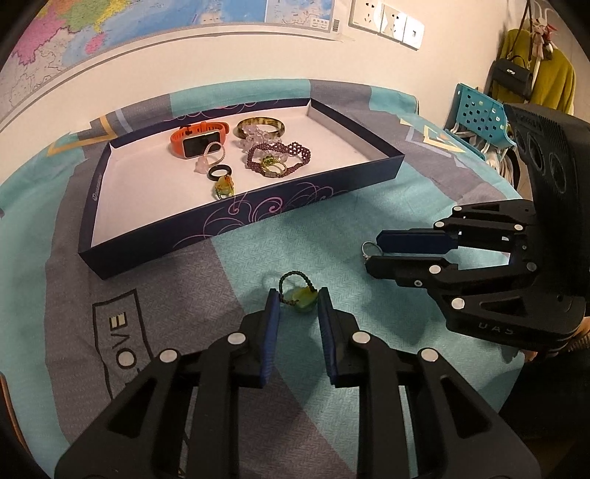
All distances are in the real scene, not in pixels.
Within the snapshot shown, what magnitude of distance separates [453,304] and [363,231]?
9.9cm

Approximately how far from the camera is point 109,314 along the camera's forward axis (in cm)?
10.3

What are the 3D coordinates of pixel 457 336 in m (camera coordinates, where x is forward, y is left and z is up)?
(0.121, -0.115, -0.071)

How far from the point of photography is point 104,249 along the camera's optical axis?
10.3 cm

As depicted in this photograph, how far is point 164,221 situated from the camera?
0.12m

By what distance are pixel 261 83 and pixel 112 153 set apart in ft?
0.87

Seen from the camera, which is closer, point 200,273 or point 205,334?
point 205,334

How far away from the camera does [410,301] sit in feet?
0.45

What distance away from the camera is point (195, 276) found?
13.2 centimetres

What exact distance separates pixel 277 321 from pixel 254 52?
0.40 meters

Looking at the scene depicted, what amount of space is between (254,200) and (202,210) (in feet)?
0.12

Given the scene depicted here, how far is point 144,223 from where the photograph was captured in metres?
0.15

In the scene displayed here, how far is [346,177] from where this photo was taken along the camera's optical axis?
0.597 ft

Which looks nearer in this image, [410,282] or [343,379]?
[343,379]

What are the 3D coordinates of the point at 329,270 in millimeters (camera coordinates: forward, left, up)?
(148, -22, -22)

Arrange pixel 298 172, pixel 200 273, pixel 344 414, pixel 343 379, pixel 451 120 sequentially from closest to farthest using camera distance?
pixel 343 379 → pixel 344 414 → pixel 200 273 → pixel 298 172 → pixel 451 120

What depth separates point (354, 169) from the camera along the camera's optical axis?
18.1 cm

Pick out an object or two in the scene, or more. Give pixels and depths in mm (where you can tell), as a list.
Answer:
- bracelet (280, 153)
- watch (195, 142): 202 mm
- worktop (258, 258): 148 mm
- bangle (260, 121)
- green pendant (303, 297): 126 mm
- tray (110, 265): 112 mm
